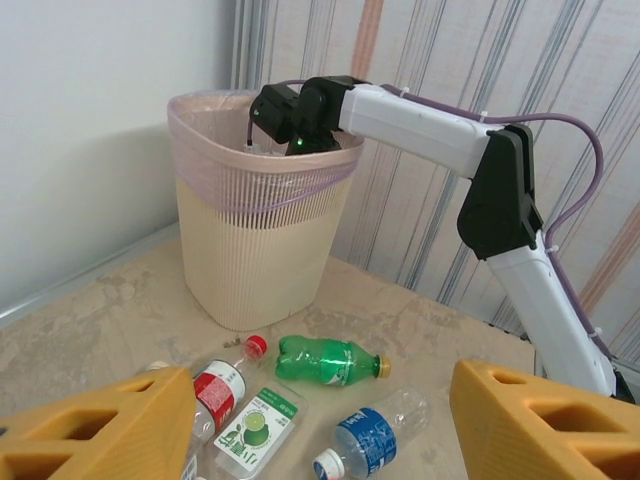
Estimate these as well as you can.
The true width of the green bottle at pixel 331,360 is 6.0 cm.
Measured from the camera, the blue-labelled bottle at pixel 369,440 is 42.7 cm away.
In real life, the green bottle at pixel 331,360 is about 15.8 cm long.
